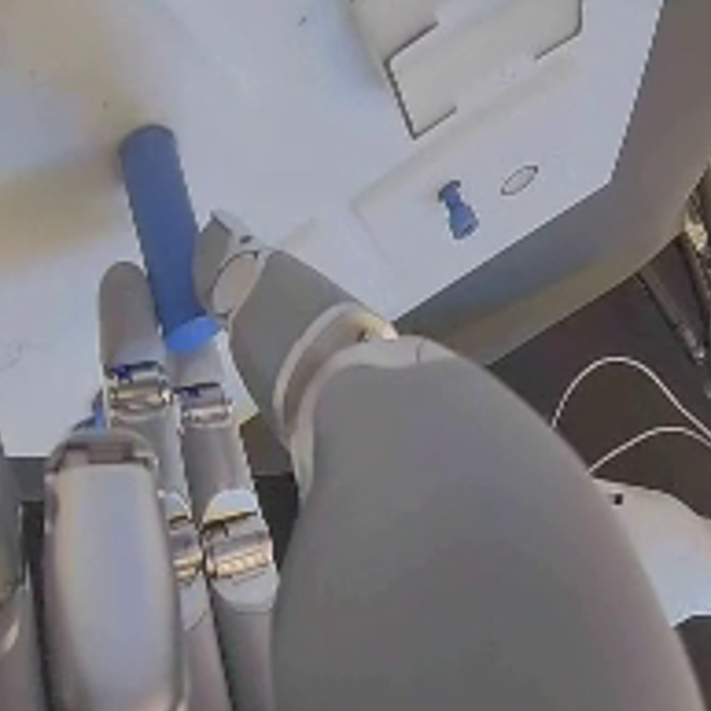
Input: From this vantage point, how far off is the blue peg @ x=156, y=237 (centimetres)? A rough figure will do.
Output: ~12 centimetres.
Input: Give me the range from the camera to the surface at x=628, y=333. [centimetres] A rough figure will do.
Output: ~72 centimetres.
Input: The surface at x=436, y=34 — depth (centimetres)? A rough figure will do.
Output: ~13 centimetres.
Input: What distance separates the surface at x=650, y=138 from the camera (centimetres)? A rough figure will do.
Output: ~31 centimetres.
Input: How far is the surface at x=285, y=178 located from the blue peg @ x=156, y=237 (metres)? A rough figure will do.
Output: ~0.08 metres.
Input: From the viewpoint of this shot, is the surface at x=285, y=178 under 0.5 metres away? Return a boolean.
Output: True
